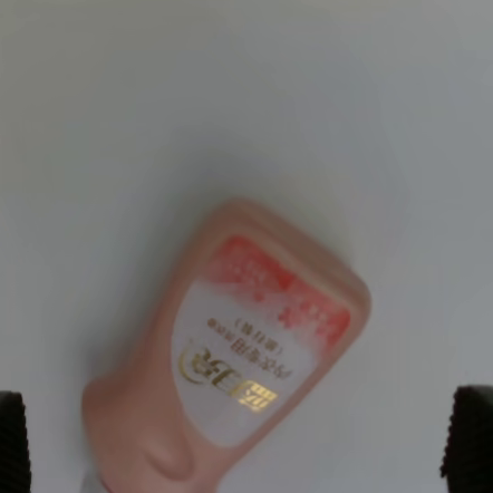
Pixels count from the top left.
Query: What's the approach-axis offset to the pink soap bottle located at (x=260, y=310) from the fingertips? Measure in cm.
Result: 5.6 cm
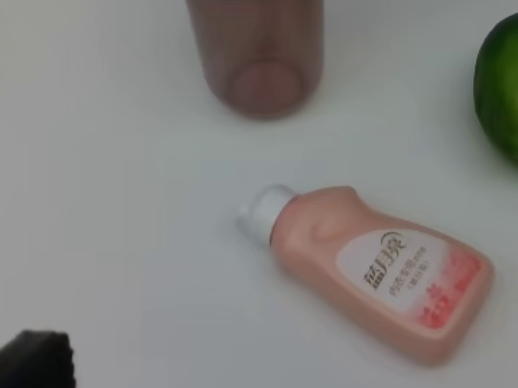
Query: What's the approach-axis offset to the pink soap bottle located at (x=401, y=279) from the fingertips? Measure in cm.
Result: 21.9 cm
